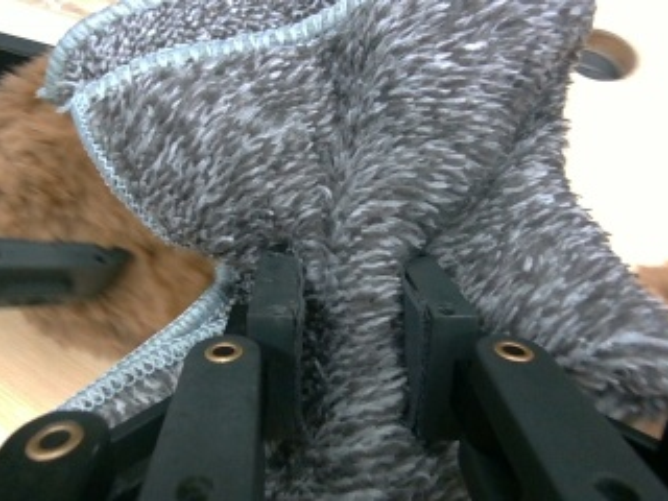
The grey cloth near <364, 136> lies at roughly ninety-five millimetres from the camera.
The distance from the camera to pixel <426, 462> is eighty-eight millimetres.
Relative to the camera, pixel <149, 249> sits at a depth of one hundred thirty-six millimetres.
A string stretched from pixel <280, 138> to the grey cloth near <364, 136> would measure eighteen millimetres.
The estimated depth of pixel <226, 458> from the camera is fifty-two millimetres.
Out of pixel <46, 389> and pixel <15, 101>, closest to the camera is pixel <15, 101>.
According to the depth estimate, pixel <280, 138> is ninety-six millimetres from the camera.
